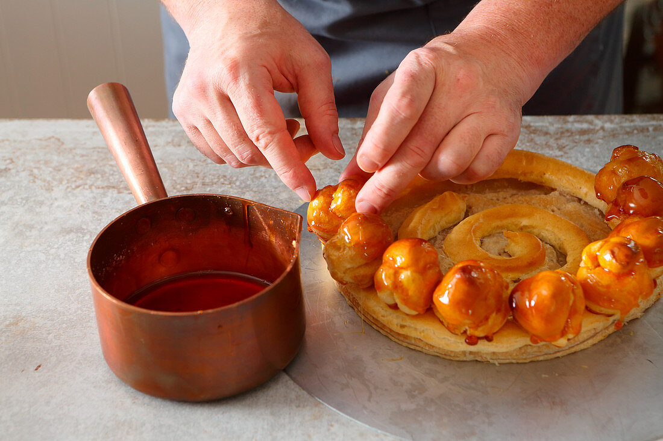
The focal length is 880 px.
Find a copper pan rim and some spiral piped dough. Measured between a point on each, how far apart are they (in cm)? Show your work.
Copper pan rim: pixel (204, 310), depth ≈ 49.4 cm
Spiral piped dough: pixel (519, 243), depth ≈ 60.6 cm
Gap across the image ≈ 20.3 cm
Depth gap = 60.6 − 49.4 = 11.2 cm
Distance = √(gap across the image² + depth gap²) = √(20.3² + 11.2²) = 23.2 cm
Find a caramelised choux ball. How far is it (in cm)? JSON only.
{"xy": [472, 300], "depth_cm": 52.2}
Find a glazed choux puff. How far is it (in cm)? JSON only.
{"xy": [614, 276], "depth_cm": 54.3}
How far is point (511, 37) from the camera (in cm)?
66.9
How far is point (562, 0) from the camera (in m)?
0.721
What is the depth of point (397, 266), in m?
0.548
